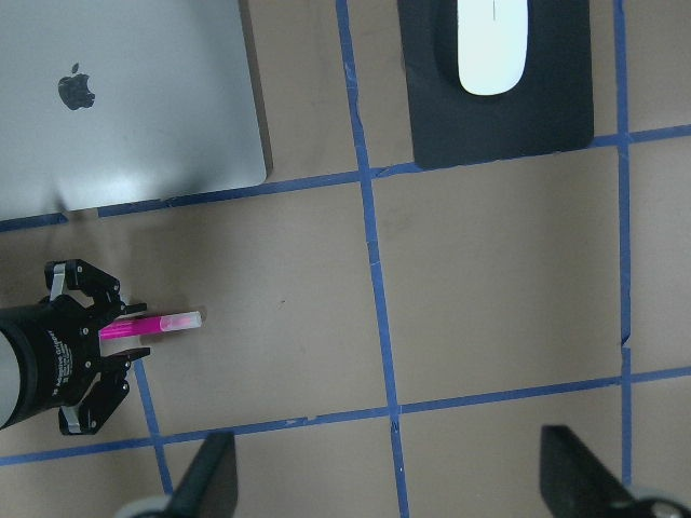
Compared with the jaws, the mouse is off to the right.
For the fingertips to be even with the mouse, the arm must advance 275 millimetres.
